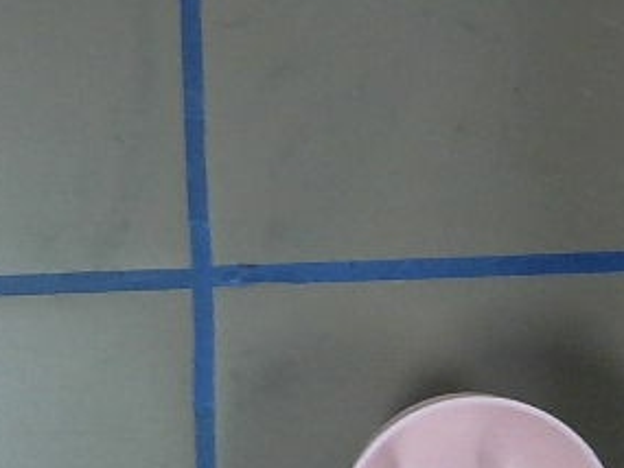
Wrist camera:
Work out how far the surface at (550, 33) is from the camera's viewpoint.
41.8 centimetres.
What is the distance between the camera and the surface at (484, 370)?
45.0 centimetres.
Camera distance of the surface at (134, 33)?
41.4 centimetres.
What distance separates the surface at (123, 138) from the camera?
42.3 centimetres.
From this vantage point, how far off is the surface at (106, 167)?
42.6 centimetres.
